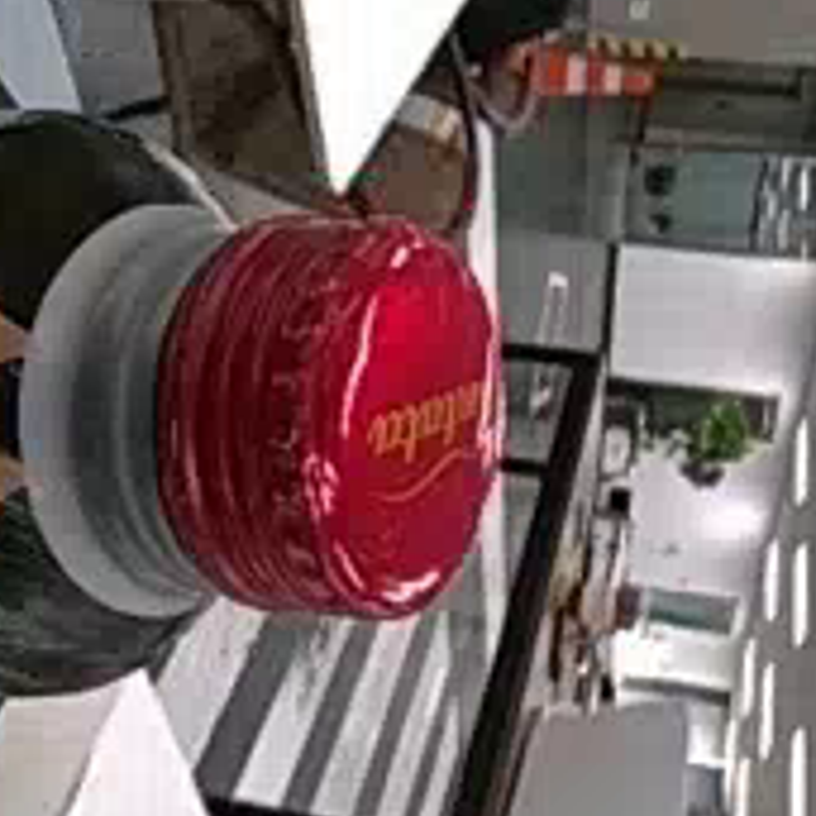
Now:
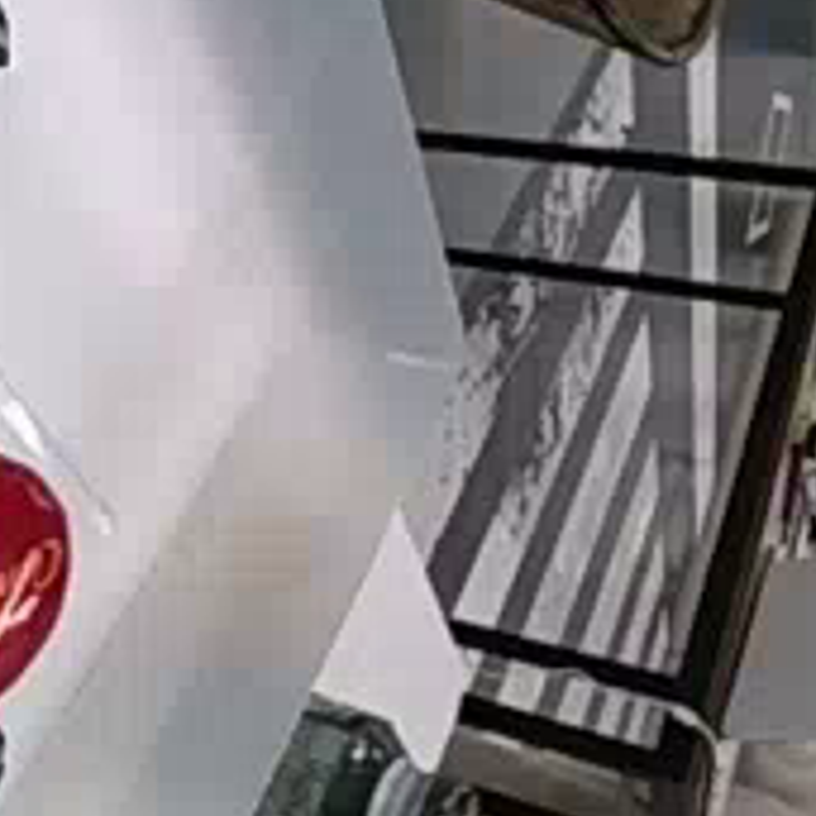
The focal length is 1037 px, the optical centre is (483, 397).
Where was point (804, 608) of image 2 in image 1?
[566, 763]
